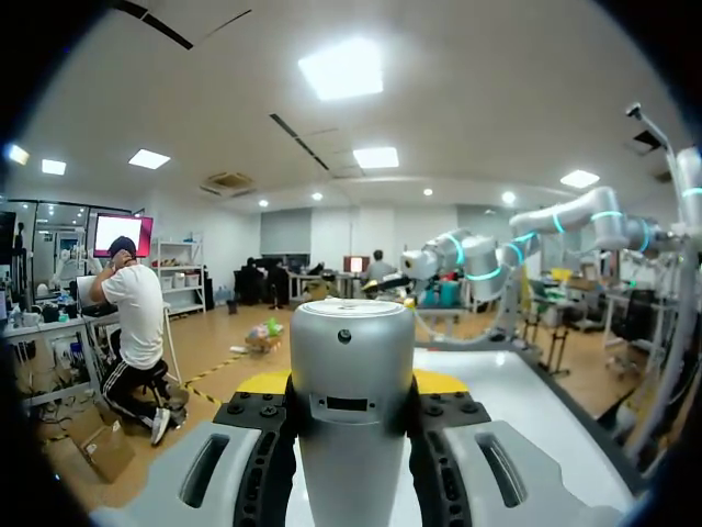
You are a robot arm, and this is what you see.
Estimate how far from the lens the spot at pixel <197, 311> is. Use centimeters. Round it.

Somewhere near 410cm.

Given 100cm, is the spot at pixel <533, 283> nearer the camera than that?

No

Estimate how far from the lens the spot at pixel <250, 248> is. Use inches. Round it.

224in from the camera.

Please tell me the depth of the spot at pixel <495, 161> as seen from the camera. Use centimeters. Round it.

I'd estimate 277cm.

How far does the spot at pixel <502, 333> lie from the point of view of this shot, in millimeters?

About 2031mm.

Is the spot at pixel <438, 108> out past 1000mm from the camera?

Yes

